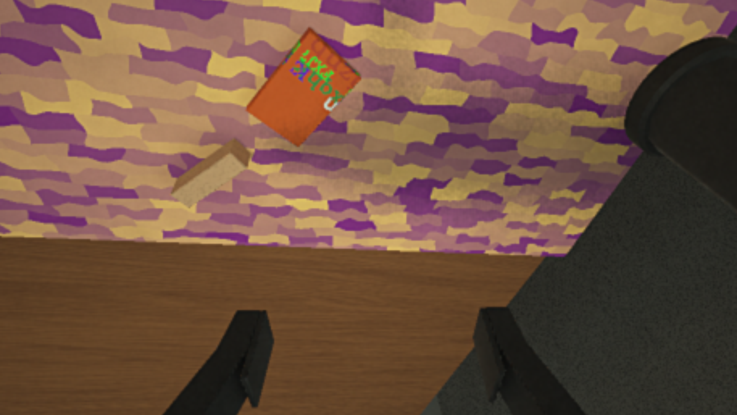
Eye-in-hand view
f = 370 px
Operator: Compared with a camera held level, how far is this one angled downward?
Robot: 50°
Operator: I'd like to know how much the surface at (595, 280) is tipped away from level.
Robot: 90°
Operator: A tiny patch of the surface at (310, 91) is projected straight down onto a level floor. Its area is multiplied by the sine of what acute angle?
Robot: 90°
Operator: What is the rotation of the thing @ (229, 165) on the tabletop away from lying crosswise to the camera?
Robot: 33°
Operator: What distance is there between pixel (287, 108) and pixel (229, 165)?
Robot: 5cm
